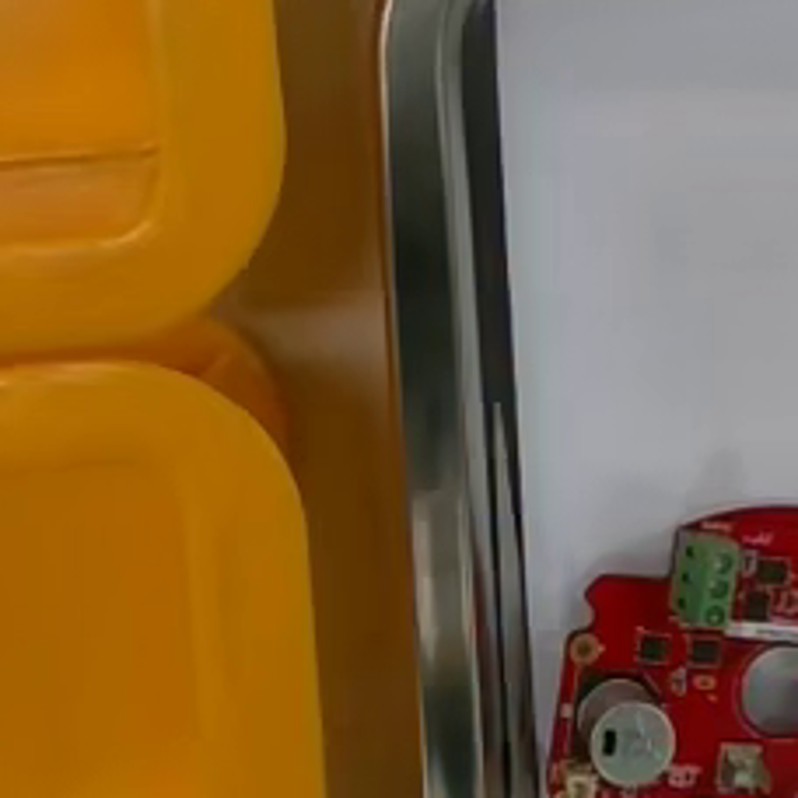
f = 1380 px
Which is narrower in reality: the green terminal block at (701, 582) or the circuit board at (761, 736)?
green terminal block
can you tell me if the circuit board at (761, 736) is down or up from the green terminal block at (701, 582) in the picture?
down
